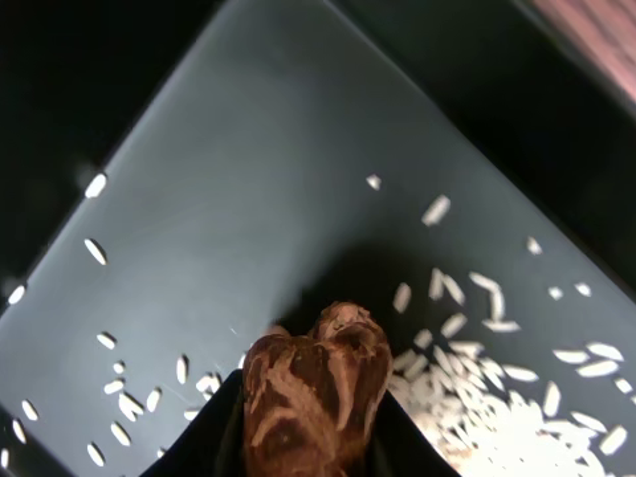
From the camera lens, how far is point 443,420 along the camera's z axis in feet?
0.324

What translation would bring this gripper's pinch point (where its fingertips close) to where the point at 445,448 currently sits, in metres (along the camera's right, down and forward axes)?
(0.034, 0.015, 0.005)

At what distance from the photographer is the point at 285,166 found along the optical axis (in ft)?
0.305

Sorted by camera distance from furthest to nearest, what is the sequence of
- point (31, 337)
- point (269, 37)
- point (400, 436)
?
point (31, 337)
point (269, 37)
point (400, 436)

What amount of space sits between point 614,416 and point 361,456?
0.060 metres

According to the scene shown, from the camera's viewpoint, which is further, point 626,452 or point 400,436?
point 626,452

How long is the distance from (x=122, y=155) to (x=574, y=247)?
10.0cm

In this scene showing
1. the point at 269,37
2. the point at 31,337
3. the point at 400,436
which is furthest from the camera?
the point at 31,337

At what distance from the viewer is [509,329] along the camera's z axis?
0.092m

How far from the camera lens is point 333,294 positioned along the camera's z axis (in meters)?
0.098

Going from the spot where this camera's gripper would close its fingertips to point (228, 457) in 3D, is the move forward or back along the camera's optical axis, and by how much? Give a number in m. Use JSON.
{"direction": "back", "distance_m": 0.028}

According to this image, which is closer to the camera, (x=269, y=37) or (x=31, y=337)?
(x=269, y=37)

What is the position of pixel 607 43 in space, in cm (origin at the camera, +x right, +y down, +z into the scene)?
(5.2, -3.5, 7.8)

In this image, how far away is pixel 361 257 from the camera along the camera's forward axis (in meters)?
0.094

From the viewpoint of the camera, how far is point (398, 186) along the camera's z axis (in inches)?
3.52

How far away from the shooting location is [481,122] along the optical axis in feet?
0.274

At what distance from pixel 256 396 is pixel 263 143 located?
5.1cm

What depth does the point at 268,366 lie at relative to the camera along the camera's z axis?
0.244 feet

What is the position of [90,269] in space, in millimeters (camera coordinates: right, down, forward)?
(-59, 8, 109)

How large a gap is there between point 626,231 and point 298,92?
0.069 metres

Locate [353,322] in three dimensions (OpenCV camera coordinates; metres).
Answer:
(0.007, 0.017, 0.088)

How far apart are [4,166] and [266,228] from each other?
5.3 cm

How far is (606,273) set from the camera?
0.086 m

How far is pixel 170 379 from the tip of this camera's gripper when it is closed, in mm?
38

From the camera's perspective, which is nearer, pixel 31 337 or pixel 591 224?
pixel 591 224

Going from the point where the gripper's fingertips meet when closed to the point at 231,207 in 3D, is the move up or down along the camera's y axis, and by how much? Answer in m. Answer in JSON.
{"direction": "up", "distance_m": 0.041}

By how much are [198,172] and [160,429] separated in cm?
7.2
